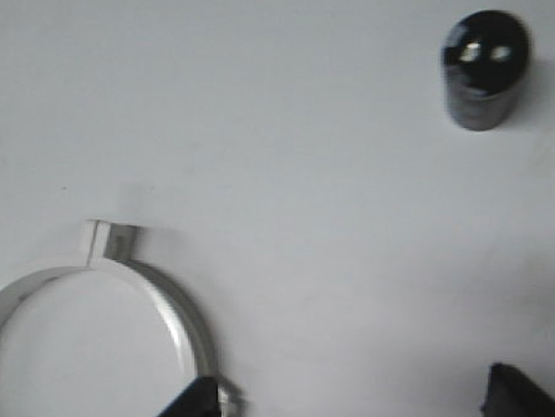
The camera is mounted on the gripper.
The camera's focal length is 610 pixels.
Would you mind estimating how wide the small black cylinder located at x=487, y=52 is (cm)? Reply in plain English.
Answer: The true width of the small black cylinder located at x=487, y=52 is 2.9 cm.
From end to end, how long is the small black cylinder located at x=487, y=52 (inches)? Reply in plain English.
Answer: The longest measurement of the small black cylinder located at x=487, y=52 is around 1.9 in.
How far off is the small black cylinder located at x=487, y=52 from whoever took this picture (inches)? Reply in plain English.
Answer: The distance from the camera to the small black cylinder located at x=487, y=52 is 8.4 in.
